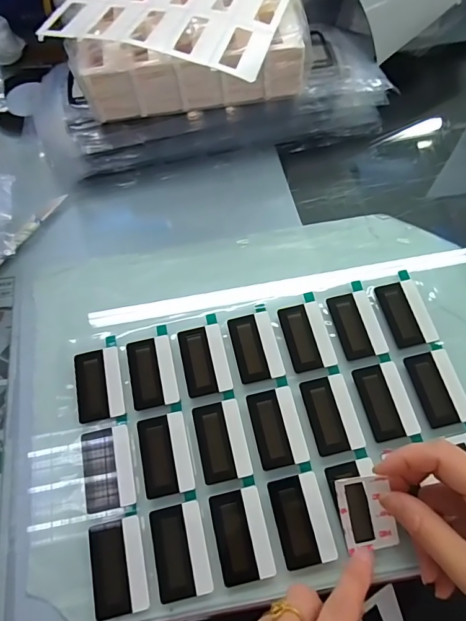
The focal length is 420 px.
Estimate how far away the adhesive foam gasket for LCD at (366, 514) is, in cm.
27.3
